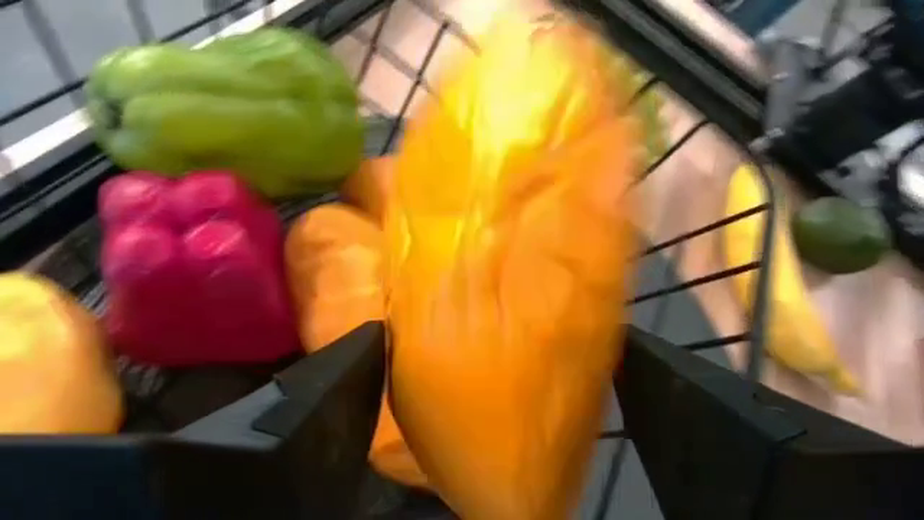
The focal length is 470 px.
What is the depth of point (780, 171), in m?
0.430
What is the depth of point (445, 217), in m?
0.093
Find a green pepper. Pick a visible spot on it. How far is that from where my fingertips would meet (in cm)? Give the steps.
Where the fingertips would meet: at (508, 345), depth ≈ 11.0 cm
Green pepper: at (238, 106), depth ≈ 15.1 cm
Ahead = object depth − fingertip depth = 15.1 − 11.0 = 4.1 cm
Right of the fingertips ≈ -8.3 cm
Down from the fingertips ≈ -7.0 cm
Total distance = √(ahead² + right² + down²) = √(4.1² + (-8.3)² + (-7.0)²) = 11.6 cm
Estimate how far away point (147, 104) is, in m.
0.137
